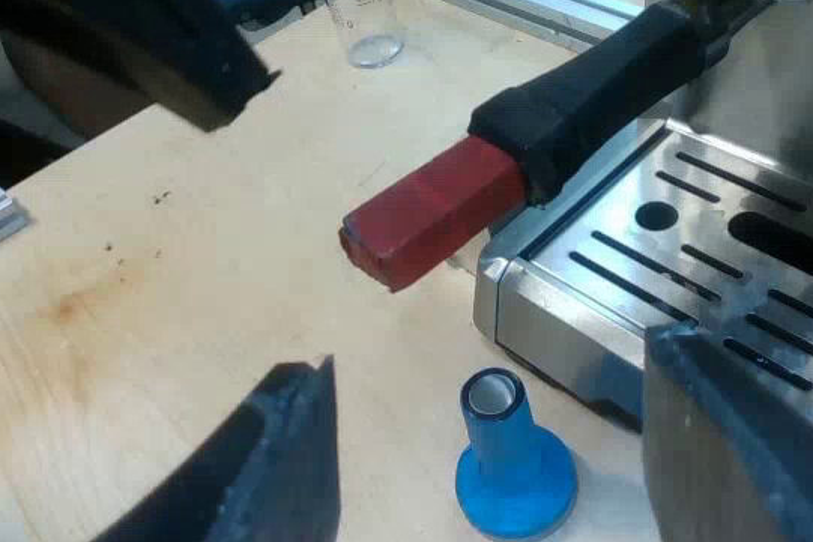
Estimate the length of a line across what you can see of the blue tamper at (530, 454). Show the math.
Physical size ~ 4.7 cm
Edges: (462, 454), (573, 454)
Apparent size = 573 - 462 = 111 px
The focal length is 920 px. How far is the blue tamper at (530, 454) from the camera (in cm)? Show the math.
Depth = focal length * physical size / apparent size = 920 * 4.7 / 111 = 39.0 cm
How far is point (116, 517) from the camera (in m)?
0.41
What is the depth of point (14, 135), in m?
1.62
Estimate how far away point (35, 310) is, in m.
0.53
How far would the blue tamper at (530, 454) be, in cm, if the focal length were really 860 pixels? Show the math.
Depth = focal length * physical size / apparent size = 860 * 4.7 / 111 = 36.4 cm
